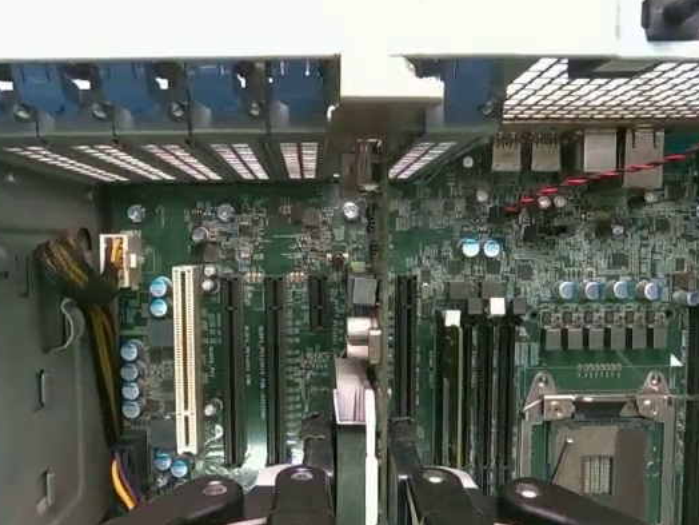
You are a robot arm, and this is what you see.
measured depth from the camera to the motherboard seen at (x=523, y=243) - 254 mm
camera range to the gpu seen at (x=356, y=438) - 135 mm
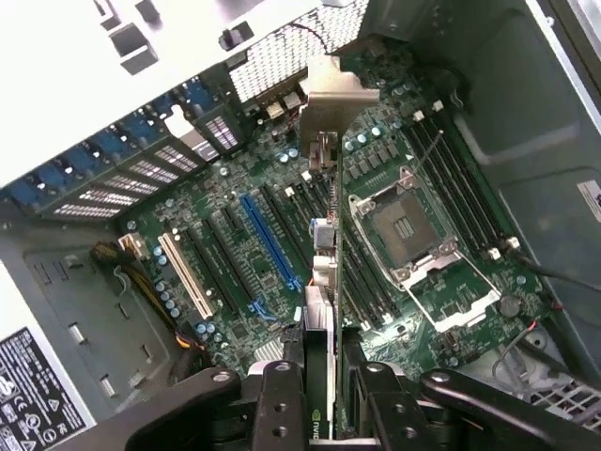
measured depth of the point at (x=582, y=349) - 351 mm
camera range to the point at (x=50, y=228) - 257 mm
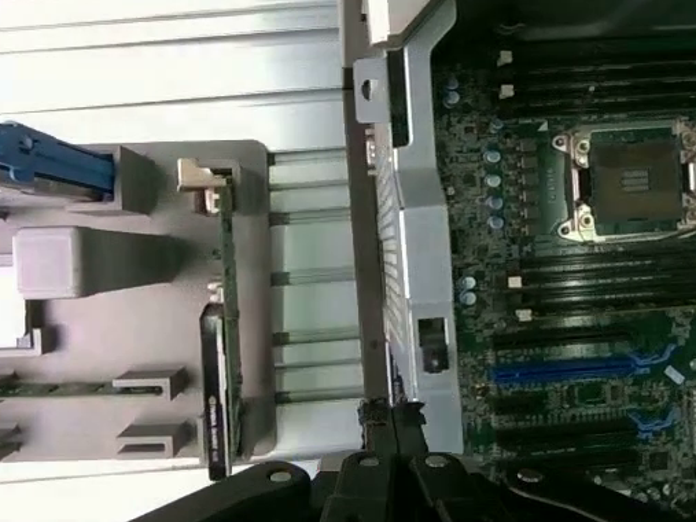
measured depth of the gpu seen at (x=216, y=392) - 281 mm
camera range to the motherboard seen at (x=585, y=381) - 342 mm
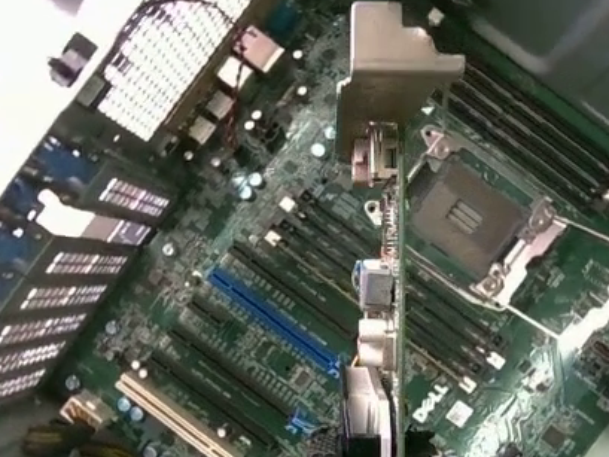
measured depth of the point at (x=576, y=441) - 328 mm
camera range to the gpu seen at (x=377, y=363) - 150 mm
